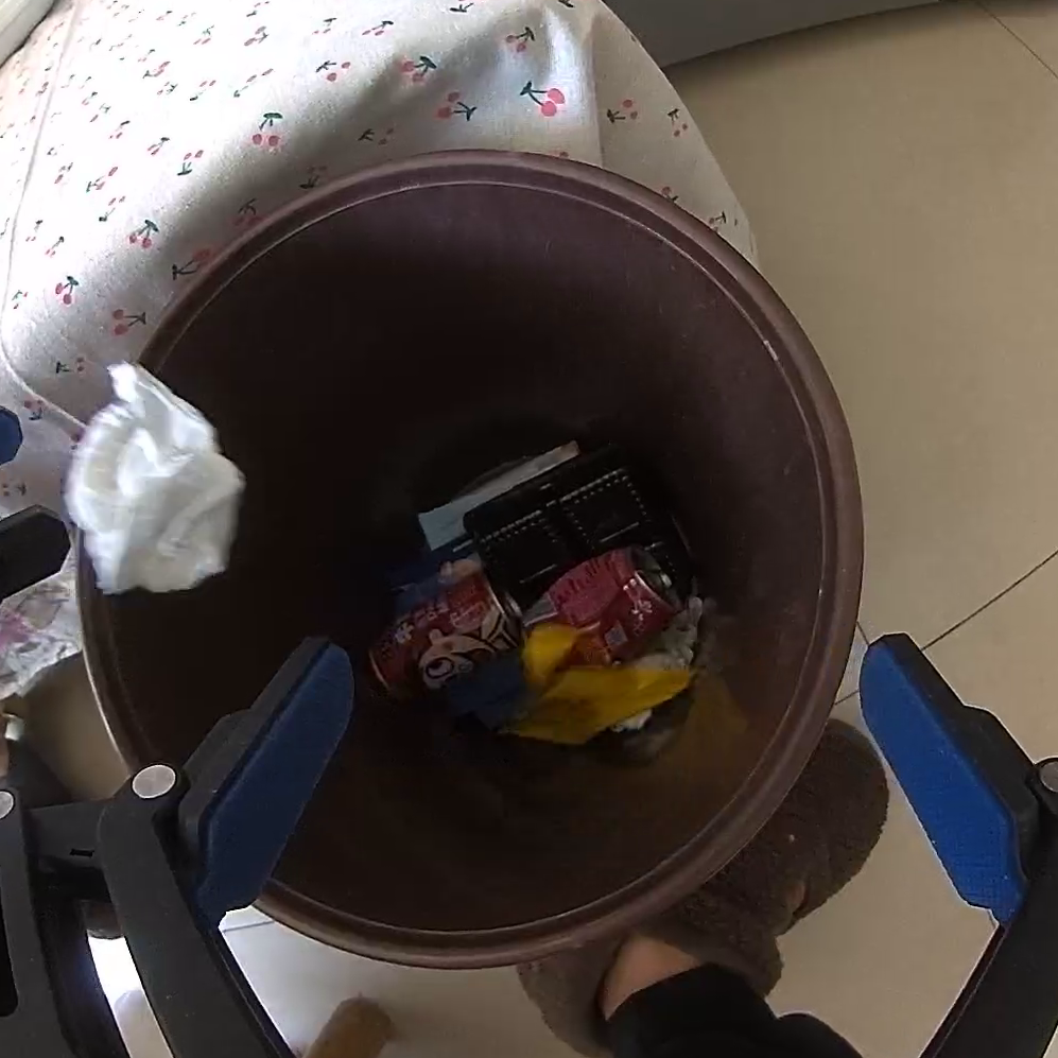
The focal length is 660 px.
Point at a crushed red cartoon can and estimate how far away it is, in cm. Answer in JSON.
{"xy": [453, 631], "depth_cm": 34.6}
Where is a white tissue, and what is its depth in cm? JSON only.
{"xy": [153, 492], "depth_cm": 16.6}
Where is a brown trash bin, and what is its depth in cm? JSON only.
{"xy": [435, 321], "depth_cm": 27.8}
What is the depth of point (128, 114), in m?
0.201
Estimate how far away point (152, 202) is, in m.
0.177
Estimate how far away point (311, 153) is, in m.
0.196
